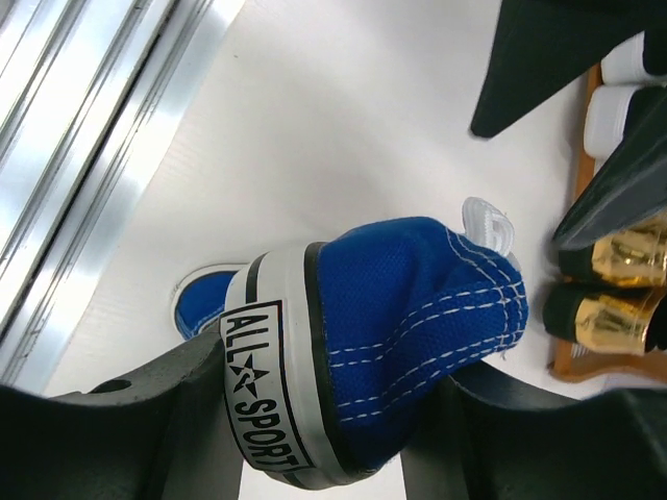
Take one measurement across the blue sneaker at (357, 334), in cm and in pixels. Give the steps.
Real size ≈ 5.6 cm
Endpoints: (333, 242), (390, 457)
Size in pixels = √((390 - 333)² + (457 - 242)²) = 222 px
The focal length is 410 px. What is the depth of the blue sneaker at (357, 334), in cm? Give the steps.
Depth = focal length × real size / size in pixels = 410 × 5.6 / 222 = 10.3 cm
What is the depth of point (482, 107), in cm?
19.4
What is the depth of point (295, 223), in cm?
35.4
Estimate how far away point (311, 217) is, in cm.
35.9
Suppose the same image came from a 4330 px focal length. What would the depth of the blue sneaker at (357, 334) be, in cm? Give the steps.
Depth = focal length × real size / size in pixels = 4330 × 5.6 / 222 = 109.2 cm
